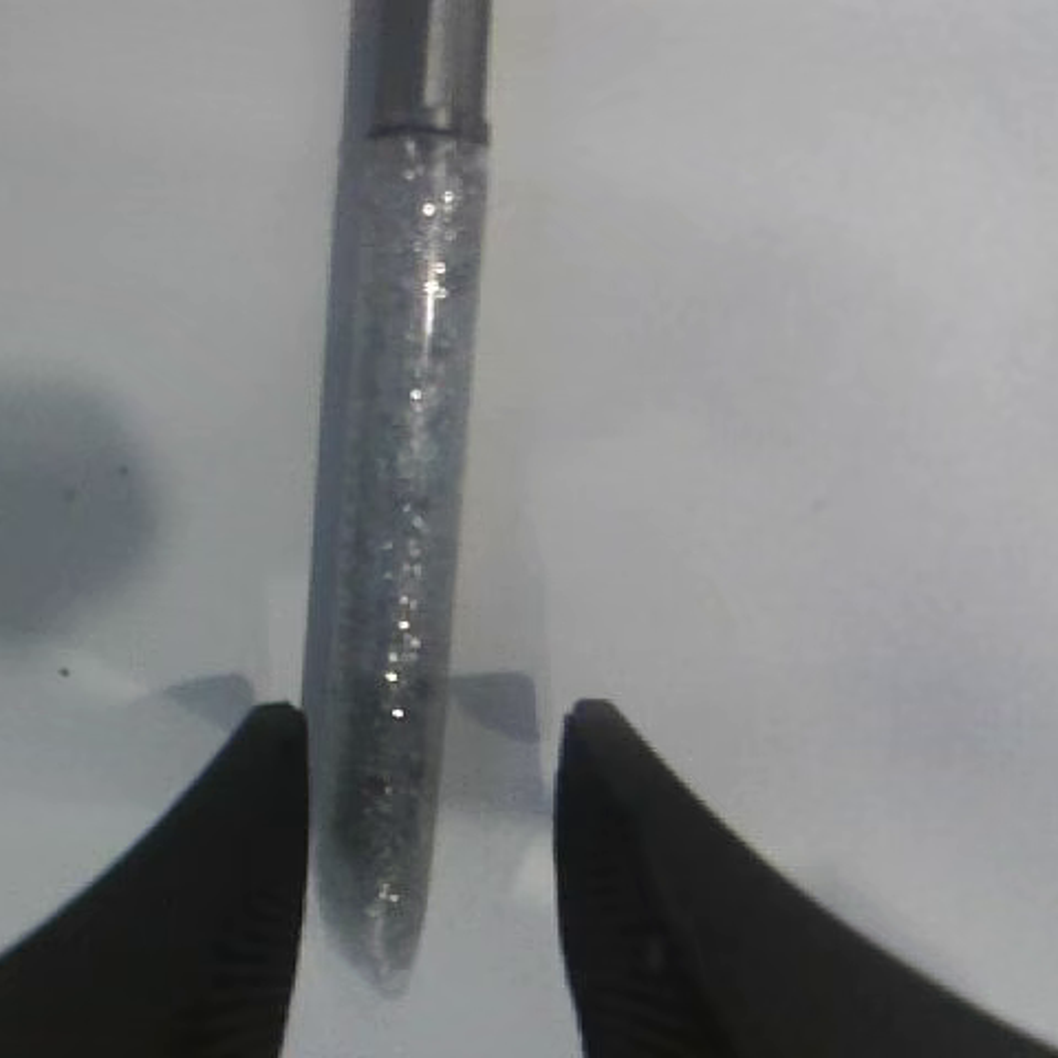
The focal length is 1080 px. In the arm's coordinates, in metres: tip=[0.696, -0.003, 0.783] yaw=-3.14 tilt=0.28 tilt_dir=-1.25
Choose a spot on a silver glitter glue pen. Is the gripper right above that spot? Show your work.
Silver glitter glue pen: at (406, 532)
Where the gripper would land: (437, 750)
Error right in the picture ≈ -0.004 m
Error up in the picture ≈ 0.026 m
Picture right, in the arm's axes = (cos(yaw), sin(yaw)) = (cos(-3.14), sin(-3.14)) = (-1.000, -0.002)
Picture up, in the arm's axes = (-sin(yaw), cos(yaw)) = (0.002, -1.000)
Move = error right · picture right + error up · picture up = -0.004 · (-1.000, -0.002) + 0.026 · (0.002, -1.000) = (0.004, -0.026) m
Goal = tip + move = (0.696, -0.003) + (0.004, -0.026) = (0.700, -0.029) m
Length of the move = √(0.004² + (-0.026)²) = 0.026 m
Lined up (within 0.02 m)? 0.026 ≥ 0.02, so no
